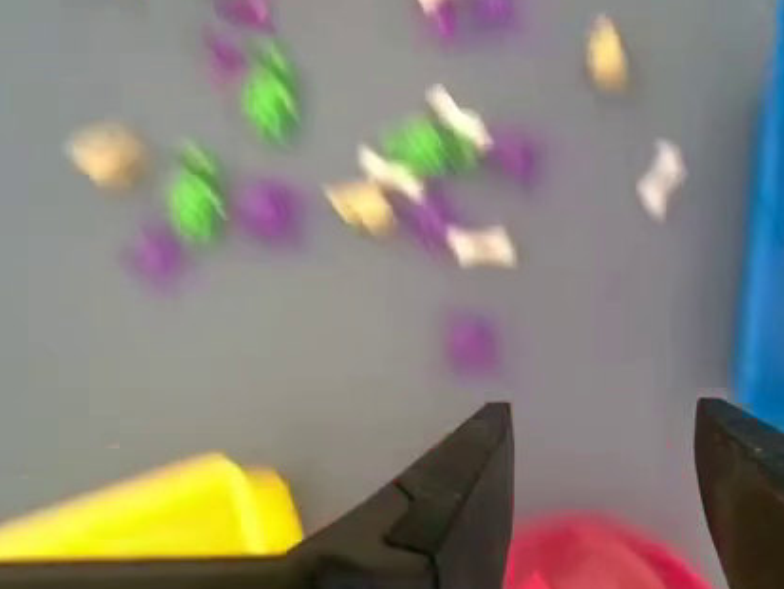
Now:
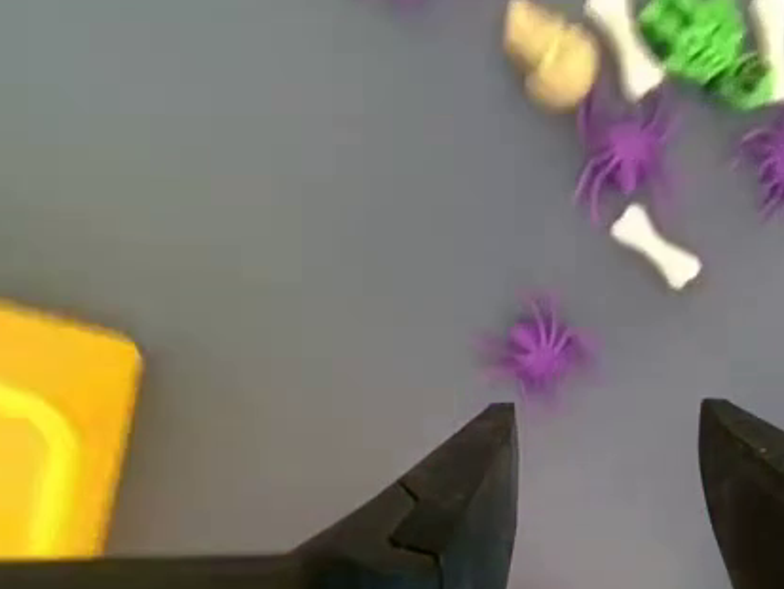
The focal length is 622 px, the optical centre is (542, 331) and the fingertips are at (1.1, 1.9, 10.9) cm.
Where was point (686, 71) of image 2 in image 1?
[429, 171]
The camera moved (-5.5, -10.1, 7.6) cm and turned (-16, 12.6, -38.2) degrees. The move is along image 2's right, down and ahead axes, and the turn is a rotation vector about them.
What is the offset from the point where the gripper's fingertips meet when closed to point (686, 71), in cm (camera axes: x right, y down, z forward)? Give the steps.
In image 1: (429, 171)
Lens distortion: small
With the camera's turn undone = (429, 171) rotated by (16, -12.6, 38.2) degrees = (478, -129)
Disparity in x = 478 − 686 = -208 px
Pixels from centre = 478 − 542 = -64 px
Depth = (focal length × move right − pixels from centre × move ahead) / disparity = (622 × (-5.5) − (-64) × 7.6) / (-208) = (-3421 − (-486.4)) / (-208) = -2934.6 / (-208) = 14.1 cm
Right of the camera = (x − centre x) × depth / focal length = (686 − 542) × 14.1 / 622 = 3.3 cm
Down from the camera = (y − centre y) × depth / focal length = (71 − 331) × 14.1 / 622 = -5.9 cm
From the fingertips = (right, down, depth) − fingertips = (3.3, -5.9, 14.1) − (1.1, 1.9, 10.9) = (2.2, -7.8, 3.2) cm
Between the fingers? no
